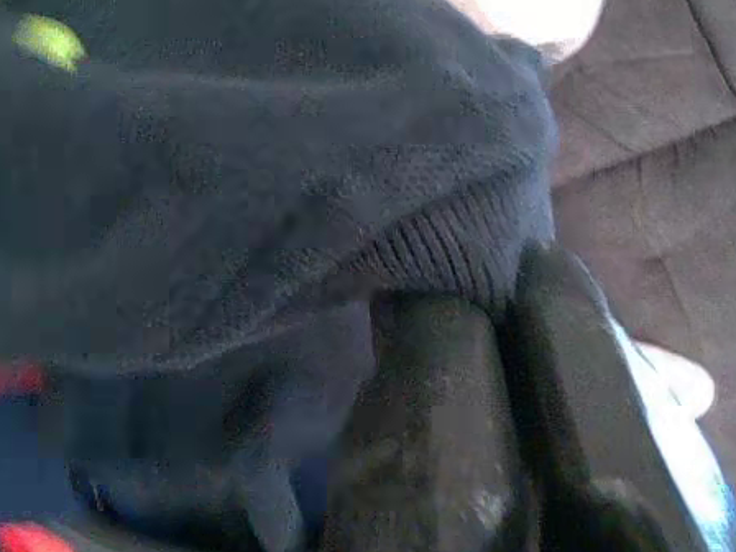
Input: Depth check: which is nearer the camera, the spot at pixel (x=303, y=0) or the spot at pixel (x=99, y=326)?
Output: The spot at pixel (x=99, y=326), I think.
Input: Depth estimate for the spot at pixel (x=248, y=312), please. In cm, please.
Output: I'd estimate 7.8 cm.
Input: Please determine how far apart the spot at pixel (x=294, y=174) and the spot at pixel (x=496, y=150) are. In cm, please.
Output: Around 2.4 cm, point to point.
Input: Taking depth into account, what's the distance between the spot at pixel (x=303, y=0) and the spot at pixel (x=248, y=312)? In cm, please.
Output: That's roughly 6.0 cm.
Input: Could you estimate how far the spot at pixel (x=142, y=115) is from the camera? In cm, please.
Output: Depth: 8.9 cm.
